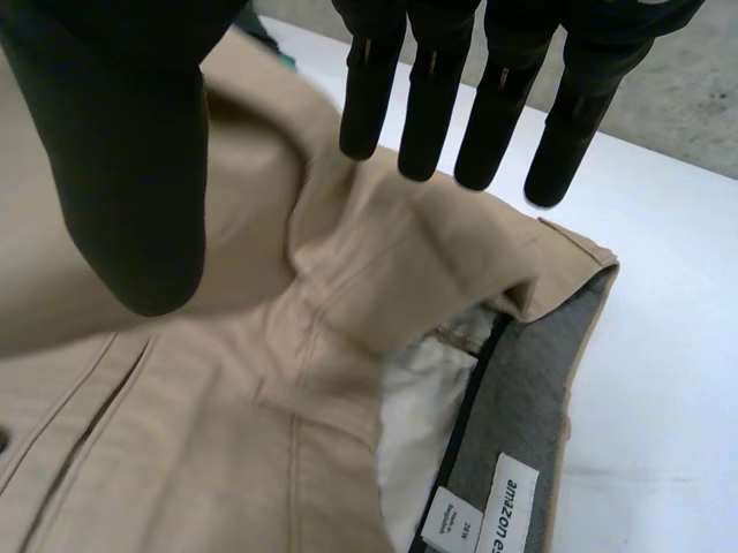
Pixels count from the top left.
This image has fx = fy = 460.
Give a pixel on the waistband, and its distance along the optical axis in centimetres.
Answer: 525,381, 22.8 centimetres
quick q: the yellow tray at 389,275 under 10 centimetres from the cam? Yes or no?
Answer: No yellow tray in view, so I can't say.
